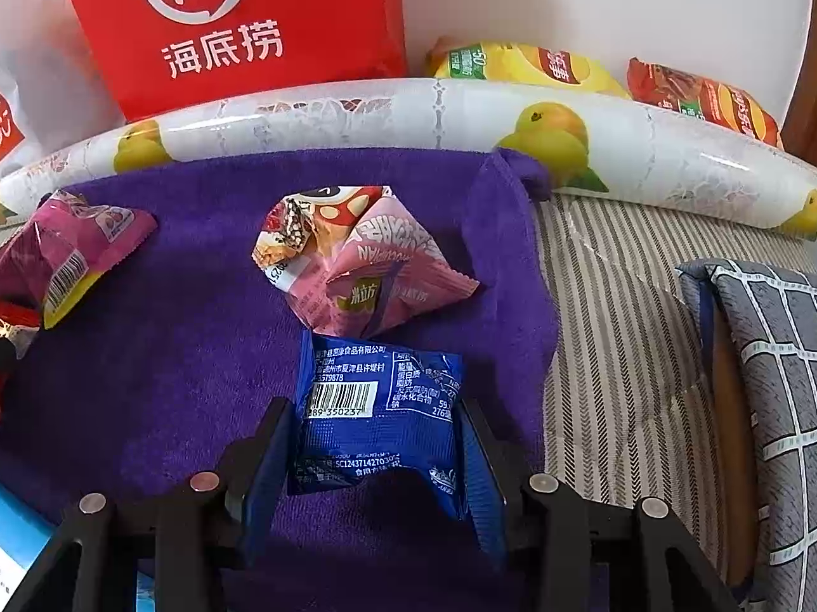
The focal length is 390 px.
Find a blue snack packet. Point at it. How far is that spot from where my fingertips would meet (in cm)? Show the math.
Where the fingertips would meet: pixel (377, 415), depth ≈ 12.9 cm
Blue snack packet: pixel (375, 407), depth ≈ 10.5 cm
Ahead = object depth − fingertip depth = 10.5 − 12.9 = -2.4 cm
Right of the fingertips ≈ -0.1 cm
Down from the fingertips ≈ -0.9 cm
Distance = √(ahead² + right² + down²) = √((-2.4)² + (-0.1)² + (-0.9)²) = 2.6 cm
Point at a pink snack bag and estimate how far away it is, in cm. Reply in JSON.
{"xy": [354, 264], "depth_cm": 12.8}
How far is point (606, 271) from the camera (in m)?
0.18
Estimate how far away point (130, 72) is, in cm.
21.4
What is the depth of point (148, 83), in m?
0.22
